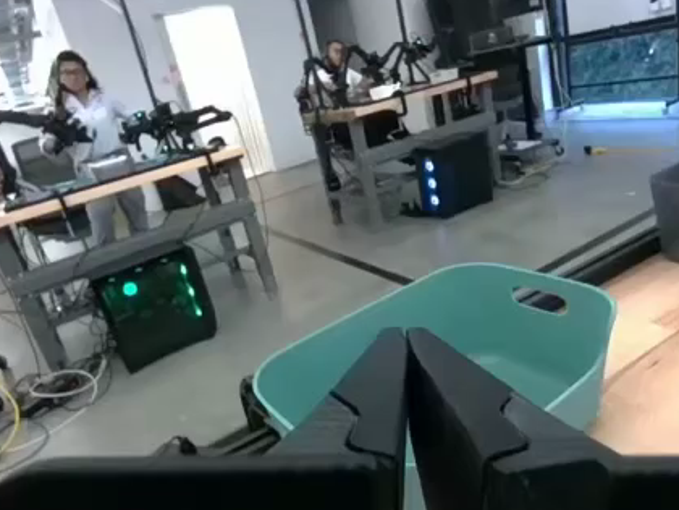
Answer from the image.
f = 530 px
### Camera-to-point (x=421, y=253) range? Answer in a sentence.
Relative to the camera, point (x=421, y=253) sits at a depth of 2.95 m.

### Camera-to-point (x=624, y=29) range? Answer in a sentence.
Relative to the camera, point (x=624, y=29) sits at a depth of 4.15 m.

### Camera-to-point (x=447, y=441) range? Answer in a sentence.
Relative to the camera, point (x=447, y=441) sits at a depth of 0.07 m.

